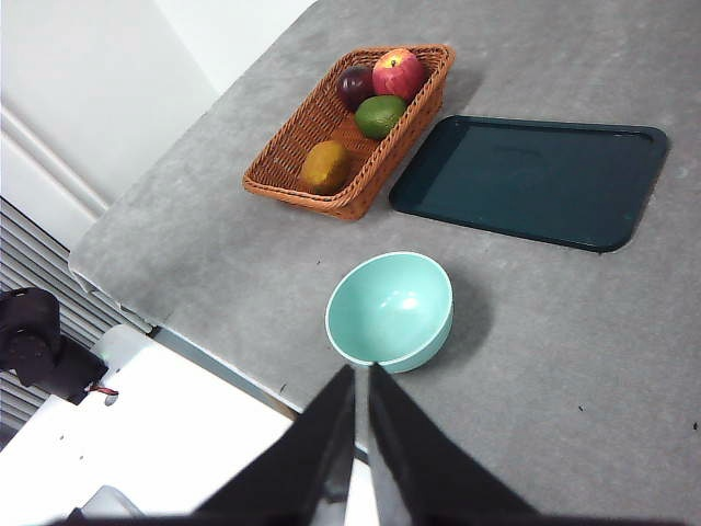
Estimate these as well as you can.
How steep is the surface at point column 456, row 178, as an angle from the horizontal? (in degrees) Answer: 0°
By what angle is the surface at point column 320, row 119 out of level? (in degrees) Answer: 74°
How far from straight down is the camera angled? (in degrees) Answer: 45°
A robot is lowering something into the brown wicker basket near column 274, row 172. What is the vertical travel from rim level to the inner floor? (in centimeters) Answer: 5 cm
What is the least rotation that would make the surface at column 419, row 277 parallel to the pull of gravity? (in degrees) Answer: 27°
